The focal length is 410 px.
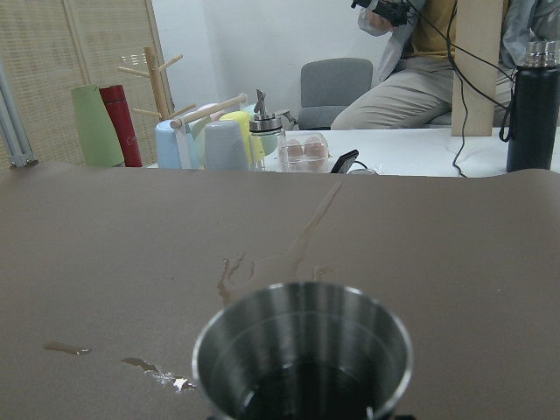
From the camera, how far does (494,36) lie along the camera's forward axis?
914 mm

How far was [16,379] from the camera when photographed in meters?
0.253

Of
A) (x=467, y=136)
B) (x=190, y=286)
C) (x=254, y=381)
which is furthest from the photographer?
(x=467, y=136)

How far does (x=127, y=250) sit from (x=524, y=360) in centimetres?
33.9

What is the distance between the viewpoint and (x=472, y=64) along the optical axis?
0.948 meters

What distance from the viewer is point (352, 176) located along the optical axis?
1.727 feet

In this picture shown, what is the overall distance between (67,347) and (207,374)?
22.3cm

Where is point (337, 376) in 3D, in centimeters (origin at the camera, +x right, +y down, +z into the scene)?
(1.7, 5.0, 12.3)

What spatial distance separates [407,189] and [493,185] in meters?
0.091

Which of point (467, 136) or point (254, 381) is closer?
point (254, 381)

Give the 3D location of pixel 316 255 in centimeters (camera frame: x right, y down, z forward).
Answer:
(3.1, 3.8, 35.3)

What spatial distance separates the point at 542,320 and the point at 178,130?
0.561 meters

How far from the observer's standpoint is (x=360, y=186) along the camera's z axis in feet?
1.609

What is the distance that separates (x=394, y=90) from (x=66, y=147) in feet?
3.743

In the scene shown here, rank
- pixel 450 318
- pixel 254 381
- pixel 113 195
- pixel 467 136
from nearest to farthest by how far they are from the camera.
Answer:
pixel 254 381 < pixel 450 318 < pixel 113 195 < pixel 467 136

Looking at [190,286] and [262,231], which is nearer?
[190,286]

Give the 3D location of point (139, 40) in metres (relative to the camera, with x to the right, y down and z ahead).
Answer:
(-0.594, -0.724, 1.714)

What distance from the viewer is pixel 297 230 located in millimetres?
401

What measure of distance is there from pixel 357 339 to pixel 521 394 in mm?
148

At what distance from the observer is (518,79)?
2.273ft

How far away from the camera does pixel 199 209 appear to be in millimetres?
479

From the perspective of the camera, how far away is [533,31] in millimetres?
1267

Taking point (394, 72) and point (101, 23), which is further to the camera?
point (101, 23)
